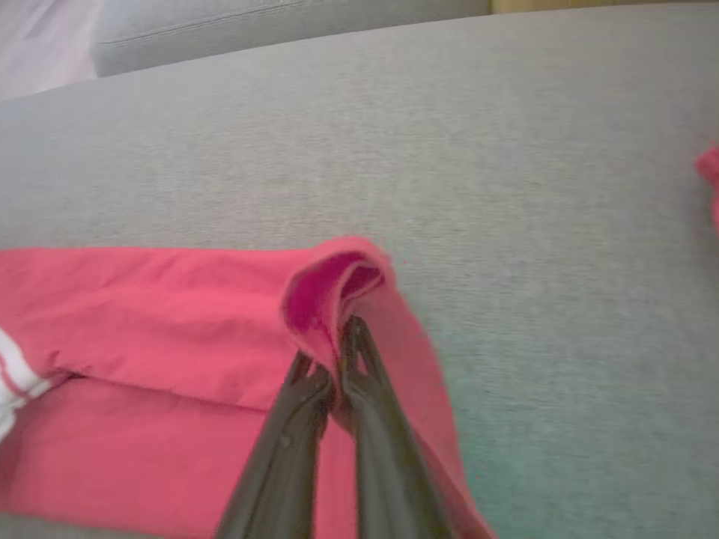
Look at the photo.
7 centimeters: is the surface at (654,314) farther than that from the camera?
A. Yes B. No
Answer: A
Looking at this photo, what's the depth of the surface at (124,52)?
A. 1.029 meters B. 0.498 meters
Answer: B
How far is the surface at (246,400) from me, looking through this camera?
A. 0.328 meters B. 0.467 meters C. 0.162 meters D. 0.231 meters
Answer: C
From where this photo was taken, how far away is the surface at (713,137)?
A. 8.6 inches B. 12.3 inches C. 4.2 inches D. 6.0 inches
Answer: A
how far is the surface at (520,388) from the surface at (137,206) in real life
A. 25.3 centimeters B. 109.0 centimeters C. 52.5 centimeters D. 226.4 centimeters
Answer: A
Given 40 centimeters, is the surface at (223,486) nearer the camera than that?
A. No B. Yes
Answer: B
